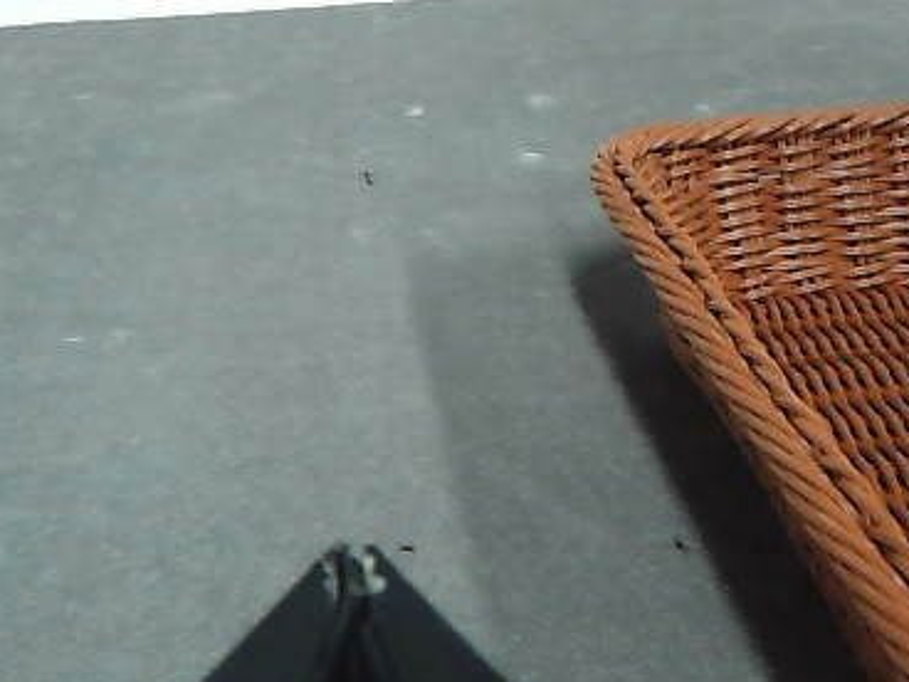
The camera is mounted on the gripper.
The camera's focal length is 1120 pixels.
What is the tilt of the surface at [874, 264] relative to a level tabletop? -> about 61°
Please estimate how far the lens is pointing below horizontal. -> about 32°
